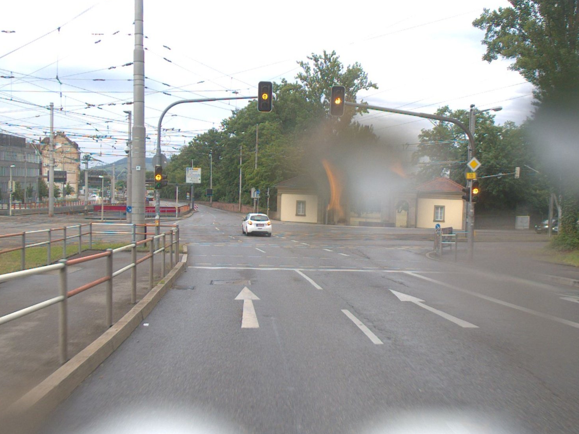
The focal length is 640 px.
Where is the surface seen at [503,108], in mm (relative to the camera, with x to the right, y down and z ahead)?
(14760, -7147, 43913)

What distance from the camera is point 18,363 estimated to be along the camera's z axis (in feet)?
21.0

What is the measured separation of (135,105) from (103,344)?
60.9ft

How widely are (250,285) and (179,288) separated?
1711 mm

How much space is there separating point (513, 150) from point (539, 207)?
10.1 m

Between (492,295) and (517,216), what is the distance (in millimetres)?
67298

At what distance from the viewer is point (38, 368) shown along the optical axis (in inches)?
245

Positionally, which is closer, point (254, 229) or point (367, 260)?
point (367, 260)

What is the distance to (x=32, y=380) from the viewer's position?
574cm

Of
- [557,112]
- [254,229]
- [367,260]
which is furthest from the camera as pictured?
[254,229]

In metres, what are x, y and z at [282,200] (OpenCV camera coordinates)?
(-0.83, -1.89, 77.69)

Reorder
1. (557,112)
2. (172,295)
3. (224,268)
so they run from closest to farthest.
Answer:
(172,295), (224,268), (557,112)

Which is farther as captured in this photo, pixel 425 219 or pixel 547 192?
pixel 425 219

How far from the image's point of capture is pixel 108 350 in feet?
23.1

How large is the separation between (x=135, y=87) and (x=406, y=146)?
31273mm

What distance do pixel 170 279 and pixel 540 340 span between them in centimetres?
844

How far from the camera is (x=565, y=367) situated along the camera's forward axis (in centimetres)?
695

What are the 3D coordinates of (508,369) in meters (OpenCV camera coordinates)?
(2.34, 1.55, 6.80)

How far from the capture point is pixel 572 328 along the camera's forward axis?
9.46m

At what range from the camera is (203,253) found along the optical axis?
2653 cm

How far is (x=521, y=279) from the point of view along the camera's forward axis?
718 inches

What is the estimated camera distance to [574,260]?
22.9m

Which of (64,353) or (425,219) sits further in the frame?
(425,219)
